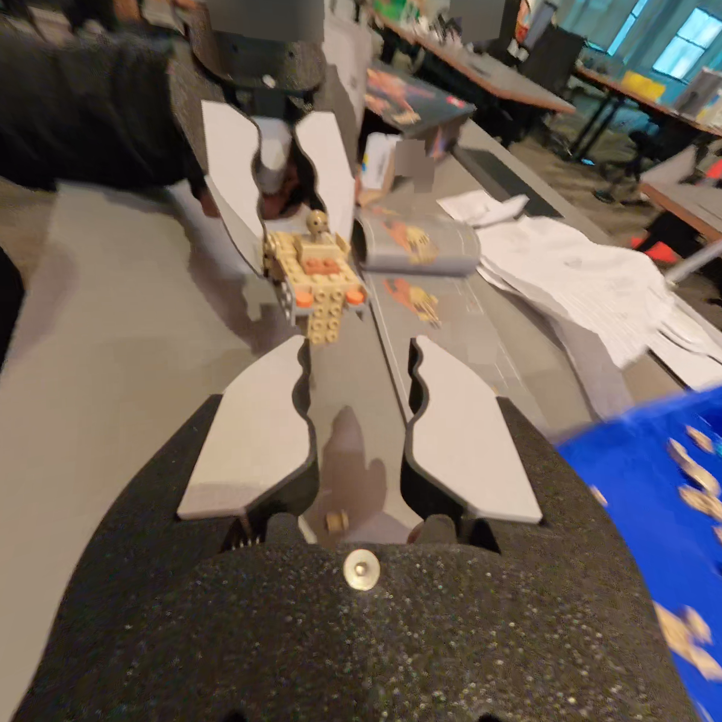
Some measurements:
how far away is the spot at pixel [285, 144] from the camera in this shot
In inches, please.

around 7.6 in

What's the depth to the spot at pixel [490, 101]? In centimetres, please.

around 205.9 cm

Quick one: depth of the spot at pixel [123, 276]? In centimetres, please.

around 24.2 cm

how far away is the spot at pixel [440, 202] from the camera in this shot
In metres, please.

around 0.449 m

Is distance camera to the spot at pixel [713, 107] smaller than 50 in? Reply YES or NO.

NO

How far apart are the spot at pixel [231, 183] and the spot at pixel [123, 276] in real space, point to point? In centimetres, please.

around 15.2 cm

